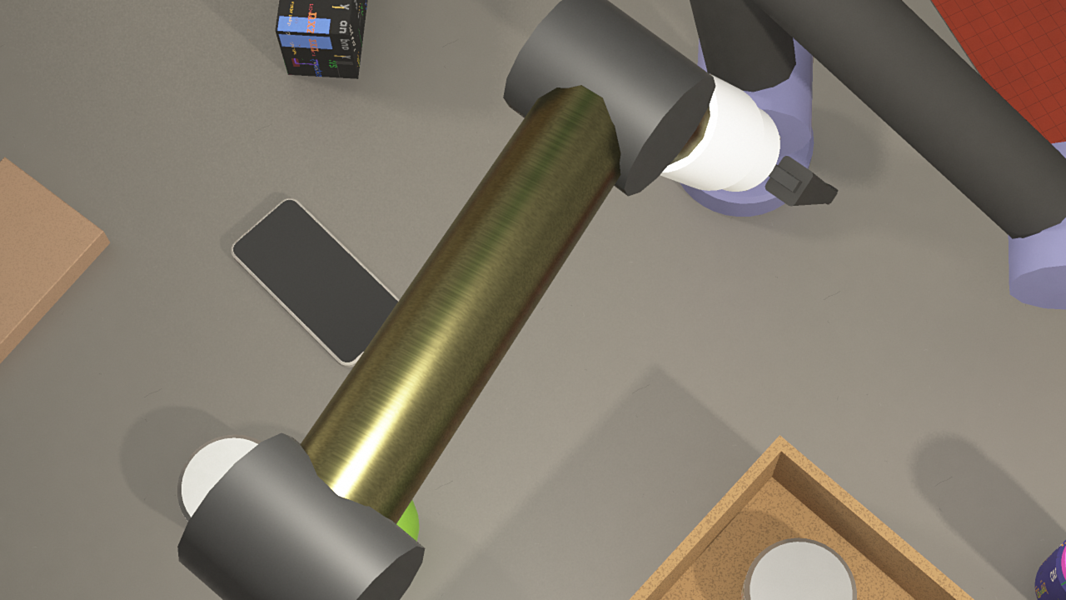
Query: How far away from the viewer does point (506, 509) sit? Answer in a sentence.
Result: In camera coordinates, point (506, 509) has a depth of 1.53 meters.
Query: What's the depth to the phone at pixel (316, 280)? Answer in a sentence.
Result: The distance between the lens and the phone at pixel (316, 280) is 1.59 meters.
Query: I'm trying to figure out how much farther back point (1041, 282) is than point (516, 228). Any idea? Answer in a sentence.
Result: From the camera, point (1041, 282) is more distant than point (516, 228) by 0.43 meters.
